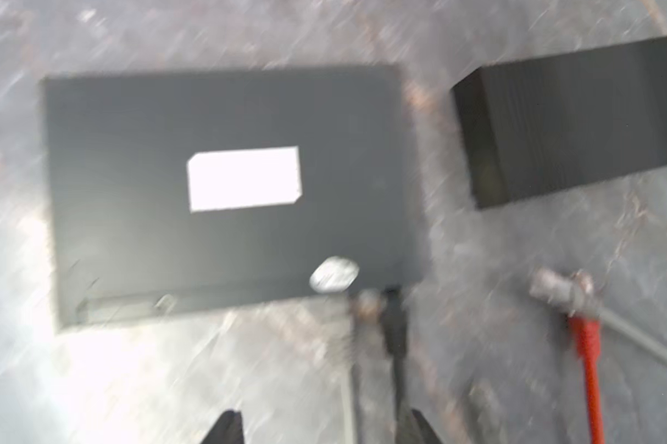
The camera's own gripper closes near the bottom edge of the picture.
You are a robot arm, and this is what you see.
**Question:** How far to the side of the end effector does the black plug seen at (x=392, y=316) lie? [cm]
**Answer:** right by 3.7 cm

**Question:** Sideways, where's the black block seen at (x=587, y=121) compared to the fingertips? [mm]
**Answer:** right by 140 mm

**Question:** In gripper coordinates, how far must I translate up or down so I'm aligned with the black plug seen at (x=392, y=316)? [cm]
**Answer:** down by 3.2 cm

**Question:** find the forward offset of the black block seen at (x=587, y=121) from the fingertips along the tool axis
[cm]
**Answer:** 12.9 cm

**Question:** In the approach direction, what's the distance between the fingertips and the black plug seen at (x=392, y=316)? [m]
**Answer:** 0.078 m

